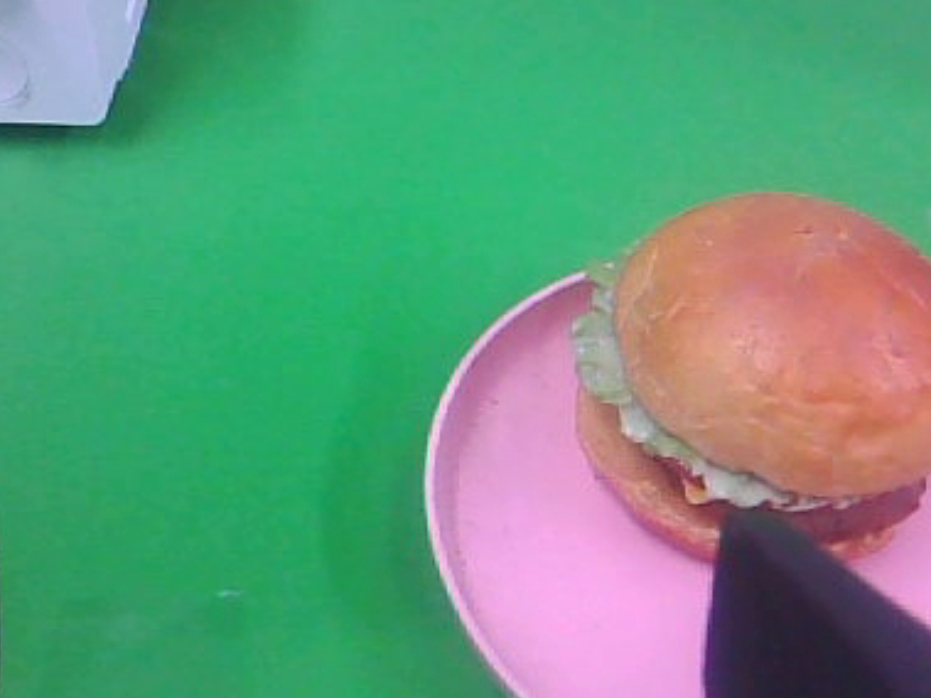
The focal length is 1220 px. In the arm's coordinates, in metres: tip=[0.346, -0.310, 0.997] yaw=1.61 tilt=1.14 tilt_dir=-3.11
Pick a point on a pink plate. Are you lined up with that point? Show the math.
Pink plate: at (558, 610)
Where the gripper would land, going straight down: below the picture
Gap right in the picture ≈ 0.071 m
Gap up in the picture ≈ 0.123 m
Picture right, in the arm's axes = (cos(yaw), sin(yaw)) = (cos(1.61), sin(1.61)) = (-0.039, 0.999)
Picture up, in the arm's axes = (-sin(yaw), cos(yaw)) = (-0.999, -0.039)
Move = gap right × picture right + gap up × picture up = 0.071 × (-0.039, 0.999) + 0.123 × (-0.999, -0.039) = (-0.126, 0.066) m
Goal = tip + move = (0.346, -0.310) + (-0.126, 0.066) = (0.220, -0.244) m
Distance to move = √((-0.126)² + 0.066²) = 0.142 m
Lined up (within 0.02 m)? 0.142 ≥ 0.02, so no
